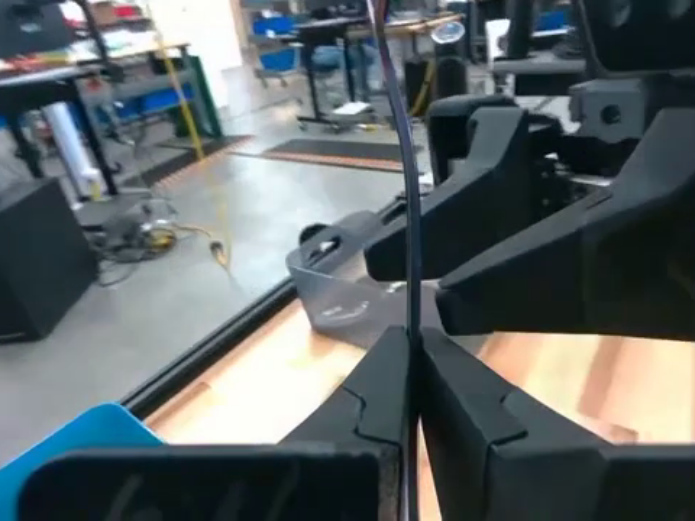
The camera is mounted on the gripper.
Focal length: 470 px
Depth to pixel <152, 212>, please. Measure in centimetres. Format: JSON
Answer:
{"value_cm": 332.9}
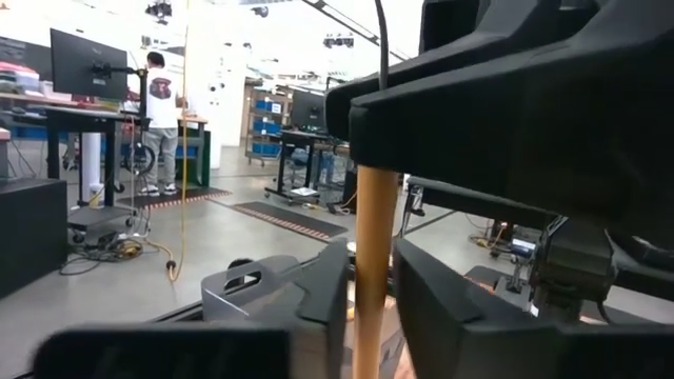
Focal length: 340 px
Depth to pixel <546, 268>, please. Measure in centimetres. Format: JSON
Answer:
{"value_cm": 42.0}
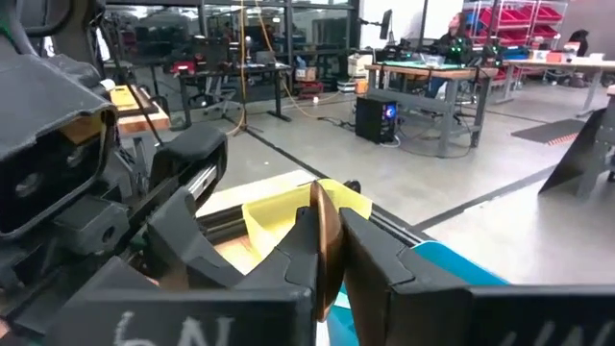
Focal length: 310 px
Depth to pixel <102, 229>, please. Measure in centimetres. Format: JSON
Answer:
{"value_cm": 12.8}
